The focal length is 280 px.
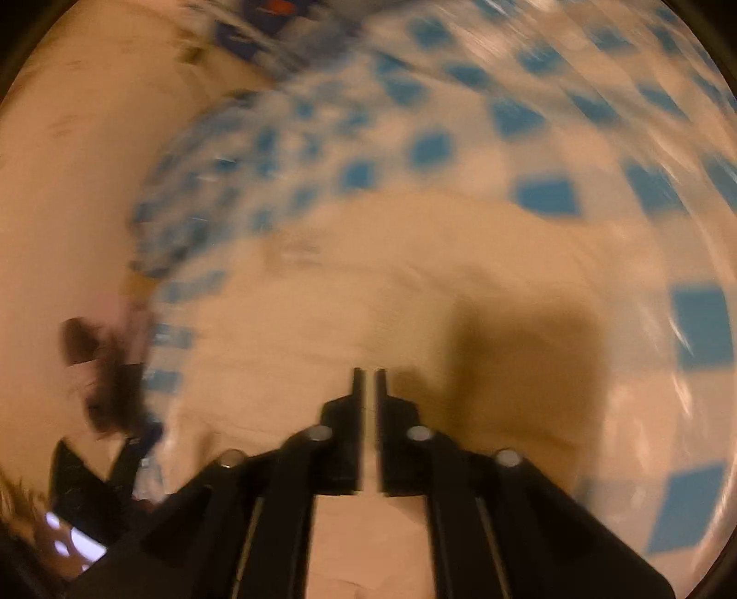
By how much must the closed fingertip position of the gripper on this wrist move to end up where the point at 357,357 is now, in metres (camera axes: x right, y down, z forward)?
(-0.011, 0.004, 0.107)

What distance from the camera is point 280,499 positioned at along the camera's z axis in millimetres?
55

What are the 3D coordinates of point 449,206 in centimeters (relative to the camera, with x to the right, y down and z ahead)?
(7.5, -9.5, 24.5)

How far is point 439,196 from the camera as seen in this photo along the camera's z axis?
0.255 meters

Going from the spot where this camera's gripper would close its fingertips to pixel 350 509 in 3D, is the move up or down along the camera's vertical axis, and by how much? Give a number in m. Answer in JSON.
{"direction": "down", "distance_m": 0.118}

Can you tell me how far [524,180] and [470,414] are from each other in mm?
203

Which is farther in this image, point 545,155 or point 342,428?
point 545,155

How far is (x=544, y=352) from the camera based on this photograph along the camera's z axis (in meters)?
0.155

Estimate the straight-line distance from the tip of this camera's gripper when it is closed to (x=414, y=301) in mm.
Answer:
113

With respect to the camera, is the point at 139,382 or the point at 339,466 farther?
the point at 139,382

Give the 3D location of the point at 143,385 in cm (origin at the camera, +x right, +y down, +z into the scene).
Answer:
(-55.1, 18.8, 51.2)

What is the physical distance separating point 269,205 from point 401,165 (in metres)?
0.276

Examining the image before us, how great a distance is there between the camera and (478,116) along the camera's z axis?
253 mm

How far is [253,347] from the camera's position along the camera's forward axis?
33.5 centimetres

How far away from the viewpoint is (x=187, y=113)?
2.346ft

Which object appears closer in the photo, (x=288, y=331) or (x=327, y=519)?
(x=327, y=519)

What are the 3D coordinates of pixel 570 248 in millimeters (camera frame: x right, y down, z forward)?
(148, -45, 168)

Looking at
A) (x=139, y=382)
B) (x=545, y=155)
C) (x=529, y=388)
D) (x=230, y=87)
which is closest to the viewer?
(x=529, y=388)

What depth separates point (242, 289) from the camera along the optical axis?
401mm

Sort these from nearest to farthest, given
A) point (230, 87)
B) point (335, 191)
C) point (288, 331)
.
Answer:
point (288, 331) < point (335, 191) < point (230, 87)

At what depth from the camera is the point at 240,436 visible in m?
0.286

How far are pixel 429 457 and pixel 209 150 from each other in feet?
2.282

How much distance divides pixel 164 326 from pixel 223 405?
0.400m

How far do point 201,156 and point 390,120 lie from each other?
457mm

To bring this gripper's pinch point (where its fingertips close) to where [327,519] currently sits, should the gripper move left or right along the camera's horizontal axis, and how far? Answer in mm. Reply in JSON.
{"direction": "left", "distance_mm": 34}

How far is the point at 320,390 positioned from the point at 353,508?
109mm

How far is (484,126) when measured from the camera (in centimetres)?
24.8
